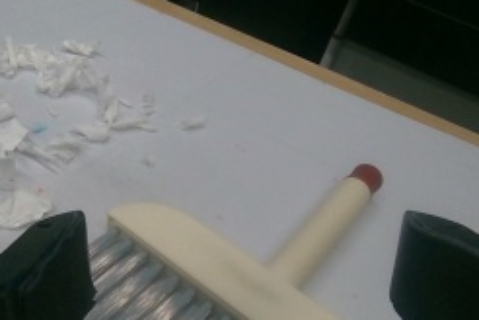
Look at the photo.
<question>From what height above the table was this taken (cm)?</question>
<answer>16.7</answer>
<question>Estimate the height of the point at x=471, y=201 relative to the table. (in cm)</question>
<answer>0.0</answer>
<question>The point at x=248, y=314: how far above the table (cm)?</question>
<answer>2.2</answer>
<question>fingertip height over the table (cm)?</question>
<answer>8.8</answer>
